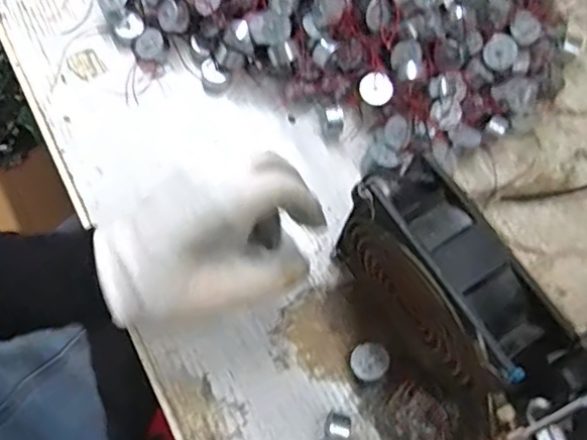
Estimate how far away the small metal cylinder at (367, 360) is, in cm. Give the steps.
Edge pixels: (348, 362), (390, 362)
True span ≈ 2.7 cm
Span in pixels = 390 - 348 = 42 px
Focal length ≈ 570 px
Depth = focal length × true span / span in pixels = 570 × 2.7 / 42 = 36.6 cm
